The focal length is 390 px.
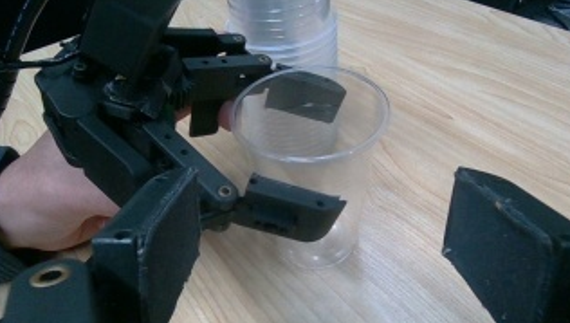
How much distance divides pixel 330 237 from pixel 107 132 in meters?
0.118

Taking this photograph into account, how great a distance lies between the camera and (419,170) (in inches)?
10.55

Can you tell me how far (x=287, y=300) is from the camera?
0.678ft

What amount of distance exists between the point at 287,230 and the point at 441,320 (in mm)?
98

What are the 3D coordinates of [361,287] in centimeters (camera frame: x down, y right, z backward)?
(6.8, 4.1, -20.8)

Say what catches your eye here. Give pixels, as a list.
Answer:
- clear plastic cup (354, 172)

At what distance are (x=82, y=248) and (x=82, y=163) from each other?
0.337 feet

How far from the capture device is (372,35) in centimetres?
41.9

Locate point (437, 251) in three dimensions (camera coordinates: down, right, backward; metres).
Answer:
(0.051, 0.086, -0.220)

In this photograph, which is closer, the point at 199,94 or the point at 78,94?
the point at 78,94

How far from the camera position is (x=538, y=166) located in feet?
0.851

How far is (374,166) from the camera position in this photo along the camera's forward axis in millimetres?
274

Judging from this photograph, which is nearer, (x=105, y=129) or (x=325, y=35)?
(x=105, y=129)

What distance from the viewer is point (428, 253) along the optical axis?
21.9cm

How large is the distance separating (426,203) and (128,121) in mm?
180

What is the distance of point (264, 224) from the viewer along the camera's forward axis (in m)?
0.157

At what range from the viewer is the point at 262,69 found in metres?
0.210

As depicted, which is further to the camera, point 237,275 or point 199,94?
point 237,275
